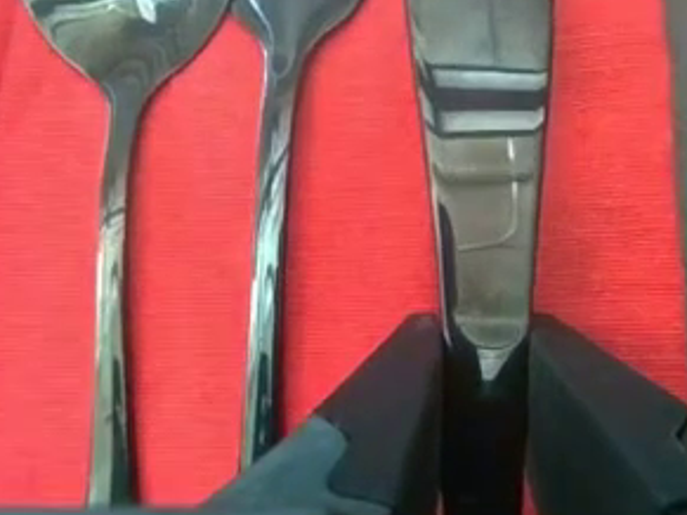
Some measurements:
Q: I want to know how far pixel column 227, row 88 is from the camera. Roughly is fine. Don't use digits.
A: Five inches.
Q: Estimate how far pixel column 227, row 88 lies from pixel column 159, row 216 in the physical scene. Roughly is fine. Don't use digits.
A: One inch.
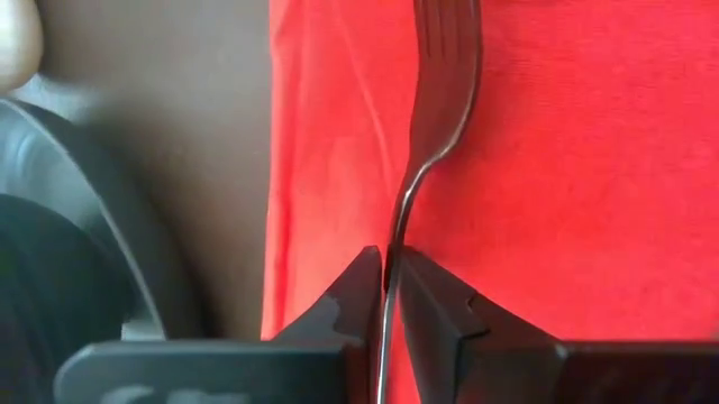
Q: I want to know how far pixel column 225, row 91 is from the camera. Roughly is fine. Don't use digits.
A: Six inches.
Q: Estimate how far pixel column 39, row 319 lies from pixel column 225, row 91 in the physical scene. Roughly is fine. Don't use digits.
A: Five inches.
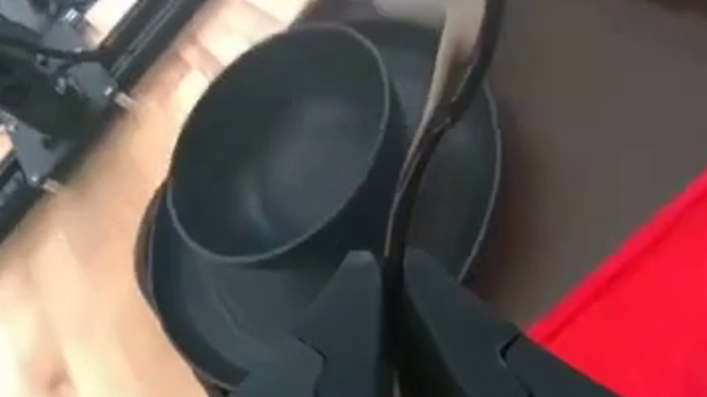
Q: I want to know how far pixel column 608, row 133 is from the camera. Roughly is fine. Don't use digits.
A: Thirteen inches.
Q: Estimate how far pixel column 424, row 328 lies from pixel column 608, row 133 in the physical scene. Roughly is fine. Don't use digits.
A: Twelve inches.
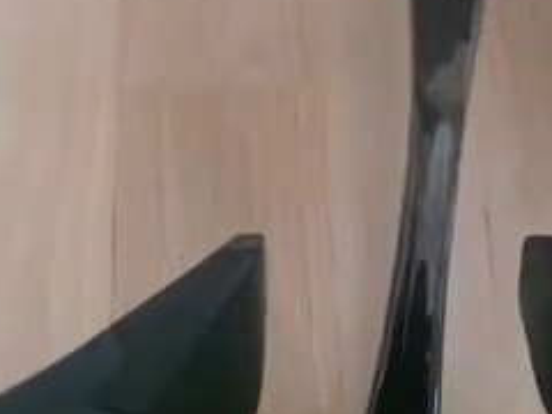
Q: I want to know how far pixel column 157, row 152 is from the camera. Roughly is fine. Don't use digits.
A: Seven inches.
Q: Estimate how far pixel column 369, row 77 lies from pixel column 157, row 152 in the physical scene. Roughly is fine. Don't use digits.
A: Two inches.
